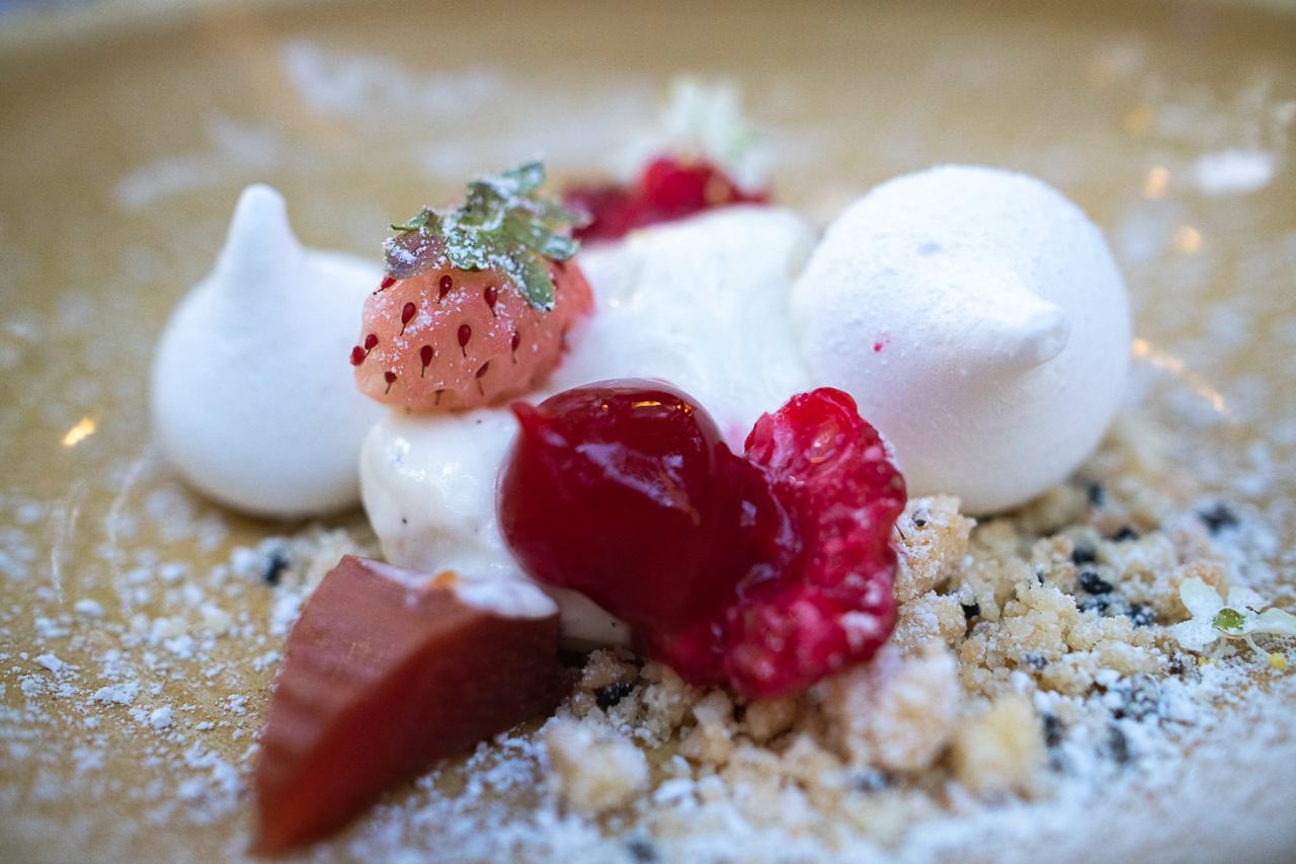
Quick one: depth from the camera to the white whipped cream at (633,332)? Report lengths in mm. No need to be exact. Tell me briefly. Roughly 144 mm.
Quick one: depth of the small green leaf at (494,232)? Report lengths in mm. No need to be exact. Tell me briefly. Roughly 133 mm.
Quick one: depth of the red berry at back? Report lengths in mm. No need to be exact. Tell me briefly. Roughly 174 mm.
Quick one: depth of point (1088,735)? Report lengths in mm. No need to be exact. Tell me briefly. Roughly 122 mm.
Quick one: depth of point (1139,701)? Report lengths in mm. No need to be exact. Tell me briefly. Roughly 125 mm.
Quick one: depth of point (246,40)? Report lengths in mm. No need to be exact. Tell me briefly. Roughly 229 mm.
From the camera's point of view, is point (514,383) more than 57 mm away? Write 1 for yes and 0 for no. 1
